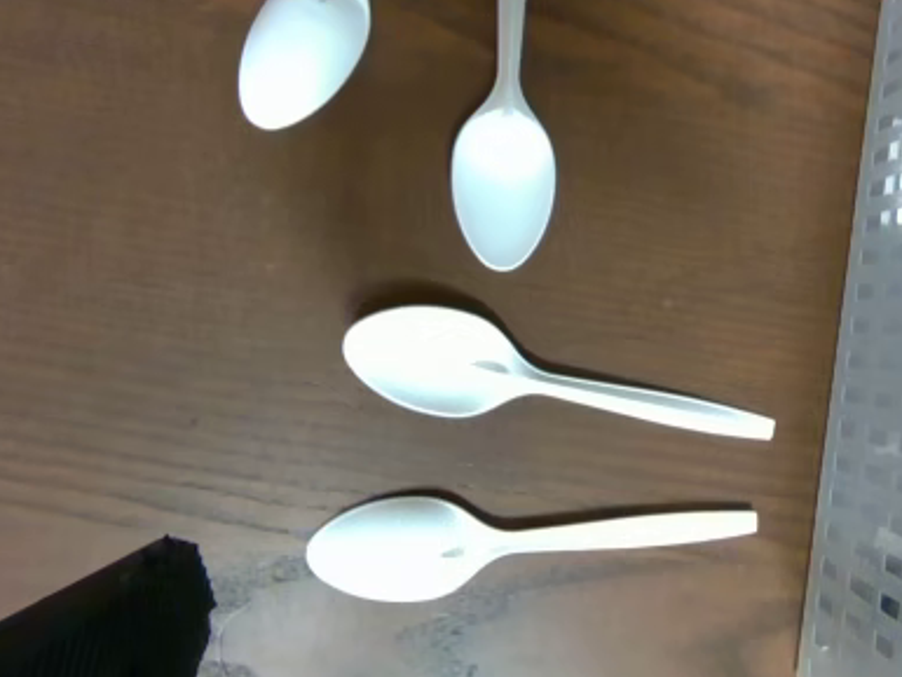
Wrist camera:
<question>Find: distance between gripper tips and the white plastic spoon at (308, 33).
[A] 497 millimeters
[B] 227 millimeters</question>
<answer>B</answer>
